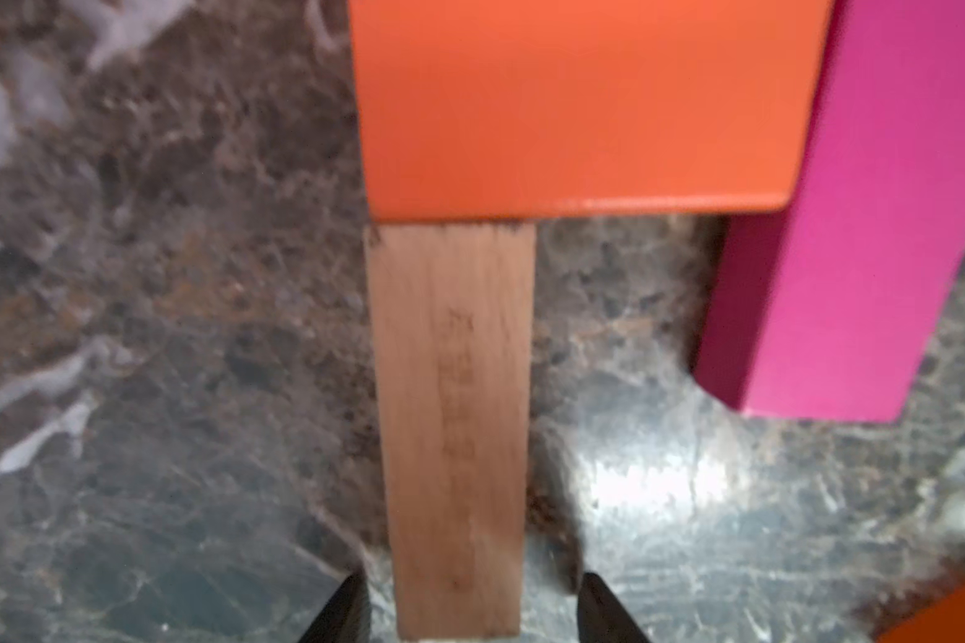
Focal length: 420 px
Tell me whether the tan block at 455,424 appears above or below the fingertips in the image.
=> above
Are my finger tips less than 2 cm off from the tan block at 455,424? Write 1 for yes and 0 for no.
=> 0
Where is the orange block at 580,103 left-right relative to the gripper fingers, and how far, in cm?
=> right 1.4
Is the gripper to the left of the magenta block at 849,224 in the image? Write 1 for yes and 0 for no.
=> 1
